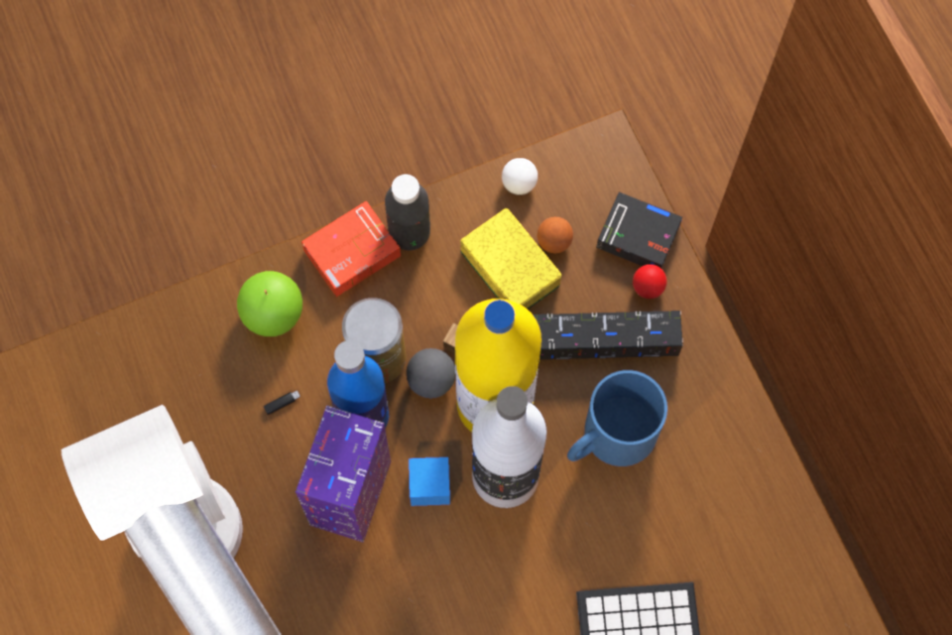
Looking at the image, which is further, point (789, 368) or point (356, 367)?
point (789, 368)

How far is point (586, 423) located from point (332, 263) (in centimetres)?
35.0

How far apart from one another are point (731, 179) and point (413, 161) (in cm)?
58.2

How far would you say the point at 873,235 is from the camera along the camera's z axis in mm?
2036

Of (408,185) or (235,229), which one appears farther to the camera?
(235,229)

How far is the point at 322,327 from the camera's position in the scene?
6.369 feet

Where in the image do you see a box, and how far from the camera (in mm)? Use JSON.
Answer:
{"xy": [351, 248], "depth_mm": 1942}

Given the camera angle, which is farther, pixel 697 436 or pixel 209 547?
pixel 697 436

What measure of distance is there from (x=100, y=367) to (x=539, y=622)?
1.920 ft

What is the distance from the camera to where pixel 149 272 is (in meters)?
2.72

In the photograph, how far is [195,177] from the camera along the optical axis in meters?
2.78

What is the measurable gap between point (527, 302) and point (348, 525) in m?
0.34

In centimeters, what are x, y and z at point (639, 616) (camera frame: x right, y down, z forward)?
(17.9, 32.8, 181.9)

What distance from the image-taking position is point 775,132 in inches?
87.35

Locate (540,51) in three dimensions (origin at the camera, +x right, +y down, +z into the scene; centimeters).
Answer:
(11.2, -45.8, 285.6)

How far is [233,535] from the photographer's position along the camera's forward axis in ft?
5.99

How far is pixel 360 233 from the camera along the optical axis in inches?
76.71

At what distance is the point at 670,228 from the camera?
76.97 inches
